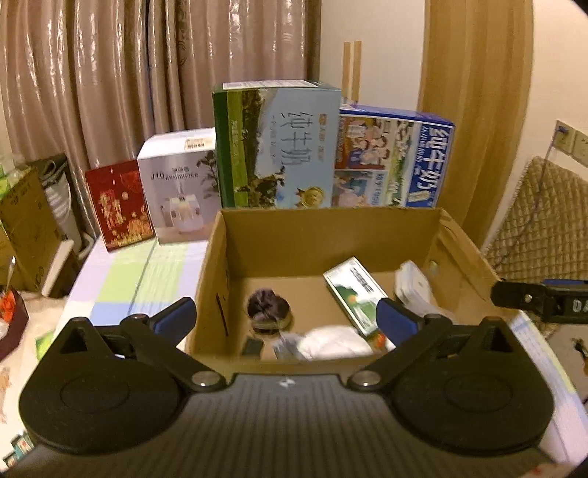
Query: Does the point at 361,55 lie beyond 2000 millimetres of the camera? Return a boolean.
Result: false
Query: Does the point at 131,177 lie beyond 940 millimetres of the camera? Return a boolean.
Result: false
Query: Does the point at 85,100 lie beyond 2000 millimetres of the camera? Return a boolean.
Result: false
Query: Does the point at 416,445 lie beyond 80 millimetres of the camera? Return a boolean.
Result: false
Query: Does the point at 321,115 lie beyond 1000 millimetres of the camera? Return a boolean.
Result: false
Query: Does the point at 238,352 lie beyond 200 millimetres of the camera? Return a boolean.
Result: true
